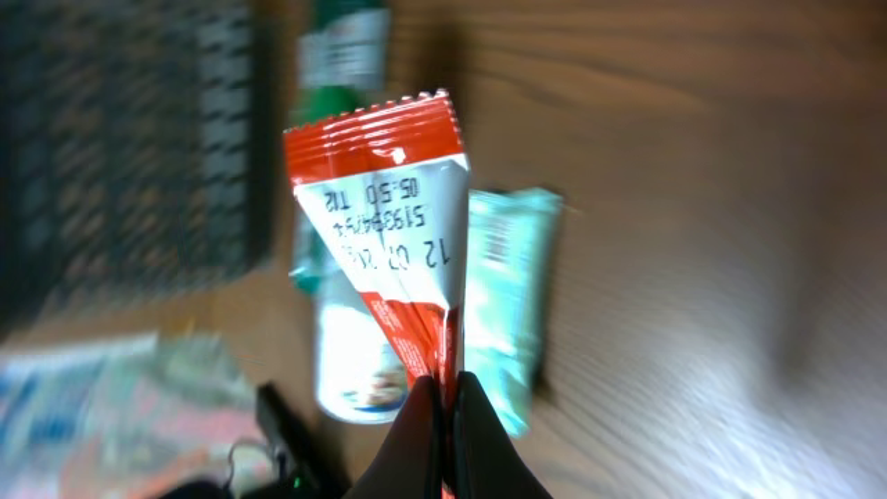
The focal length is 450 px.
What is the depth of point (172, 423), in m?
0.956
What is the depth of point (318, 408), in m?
0.511
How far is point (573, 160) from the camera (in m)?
0.228
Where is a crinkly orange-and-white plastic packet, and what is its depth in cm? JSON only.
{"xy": [377, 164], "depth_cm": 8.3}
